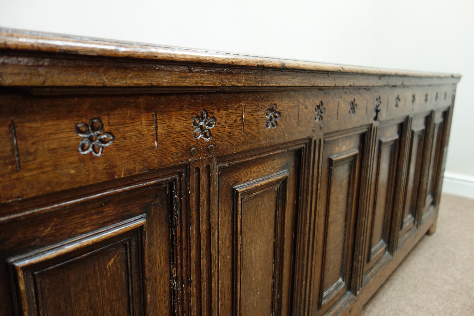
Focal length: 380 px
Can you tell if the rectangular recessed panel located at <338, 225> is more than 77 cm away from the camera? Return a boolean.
True
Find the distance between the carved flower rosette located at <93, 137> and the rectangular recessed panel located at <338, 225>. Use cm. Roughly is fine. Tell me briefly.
Somewhere around 73 cm.
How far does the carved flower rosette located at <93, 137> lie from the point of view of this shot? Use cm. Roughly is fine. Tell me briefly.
Its depth is about 45 cm.
